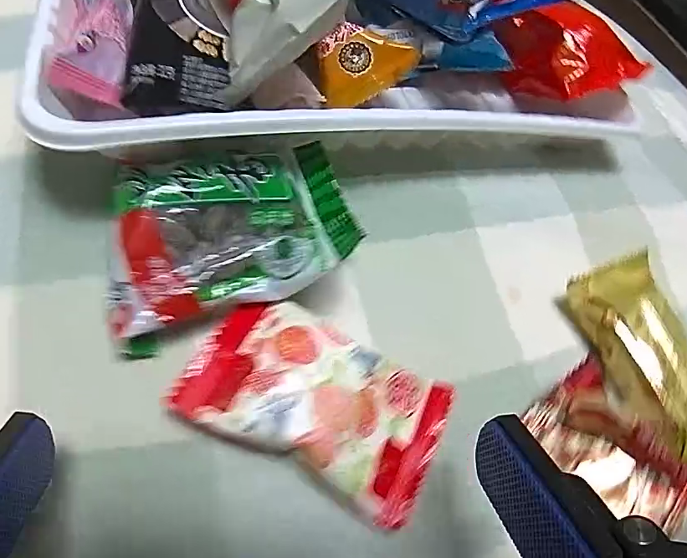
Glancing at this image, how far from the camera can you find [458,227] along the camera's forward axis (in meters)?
0.188

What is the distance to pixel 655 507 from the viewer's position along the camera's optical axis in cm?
13.4

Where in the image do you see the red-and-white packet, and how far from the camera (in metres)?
[322,406], 0.131 metres

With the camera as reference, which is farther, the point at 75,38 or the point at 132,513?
the point at 75,38

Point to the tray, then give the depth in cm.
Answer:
[329, 129], 15.7 cm

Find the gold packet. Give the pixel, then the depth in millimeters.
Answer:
(648,355), 157 millimeters

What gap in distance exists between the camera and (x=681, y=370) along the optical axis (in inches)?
6.17

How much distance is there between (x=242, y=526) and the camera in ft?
0.389

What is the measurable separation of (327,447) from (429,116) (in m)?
0.112

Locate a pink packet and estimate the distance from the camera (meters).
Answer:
(91, 20), 0.160 meters

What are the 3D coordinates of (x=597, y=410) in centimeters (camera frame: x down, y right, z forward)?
(4.2, 8.4, 15.0)

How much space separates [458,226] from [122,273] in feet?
0.386

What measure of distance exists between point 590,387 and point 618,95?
152mm

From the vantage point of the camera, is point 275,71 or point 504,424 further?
point 275,71

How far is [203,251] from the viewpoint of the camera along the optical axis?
5.68 inches

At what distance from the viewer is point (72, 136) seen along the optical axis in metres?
0.127

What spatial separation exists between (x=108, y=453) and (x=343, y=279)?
88 mm

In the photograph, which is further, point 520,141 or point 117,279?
point 520,141

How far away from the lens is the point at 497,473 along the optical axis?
108mm

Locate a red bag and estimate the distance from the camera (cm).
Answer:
[565, 50], 20.6 cm

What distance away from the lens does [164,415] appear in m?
0.128

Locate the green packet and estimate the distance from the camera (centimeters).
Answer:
(220, 238), 14.8 centimeters

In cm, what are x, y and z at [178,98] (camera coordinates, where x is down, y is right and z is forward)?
(-5.5, -4.9, 14.6)
